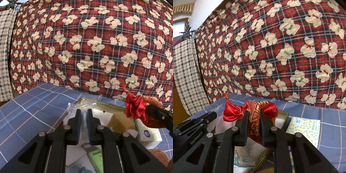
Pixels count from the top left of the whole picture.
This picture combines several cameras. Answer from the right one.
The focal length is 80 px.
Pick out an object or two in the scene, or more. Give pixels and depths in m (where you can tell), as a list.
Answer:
- checked cloth (185,74): 0.674 m
- blue checked sheet (339,126)
- open box (285,115)
- yellow tissue pack (304,127): 0.166 m
- red satin pouch (252,113): 0.106 m
- red plaid blanket (278,53): 0.296 m

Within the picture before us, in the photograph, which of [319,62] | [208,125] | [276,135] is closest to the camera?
[276,135]

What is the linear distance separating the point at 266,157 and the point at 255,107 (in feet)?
0.463

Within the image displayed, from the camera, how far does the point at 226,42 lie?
1.362 feet

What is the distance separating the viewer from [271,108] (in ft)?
0.409

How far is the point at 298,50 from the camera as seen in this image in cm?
25.4

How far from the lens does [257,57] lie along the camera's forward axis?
0.351 metres

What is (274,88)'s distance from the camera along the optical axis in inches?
15.28

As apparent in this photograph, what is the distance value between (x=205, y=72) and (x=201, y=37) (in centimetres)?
41.2

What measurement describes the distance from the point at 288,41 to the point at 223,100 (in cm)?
52.2

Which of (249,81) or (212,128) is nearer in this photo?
(212,128)

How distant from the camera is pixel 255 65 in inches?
14.95

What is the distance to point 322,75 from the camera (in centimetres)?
24.0

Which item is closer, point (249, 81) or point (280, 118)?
point (280, 118)

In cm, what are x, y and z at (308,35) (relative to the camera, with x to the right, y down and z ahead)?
(17.5, -17.7, 20.6)

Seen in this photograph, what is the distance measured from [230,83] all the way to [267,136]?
59.9 cm

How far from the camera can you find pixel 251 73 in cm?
42.3

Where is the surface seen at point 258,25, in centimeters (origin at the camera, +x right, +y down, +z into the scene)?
(0.1, -26.4, 28.4)
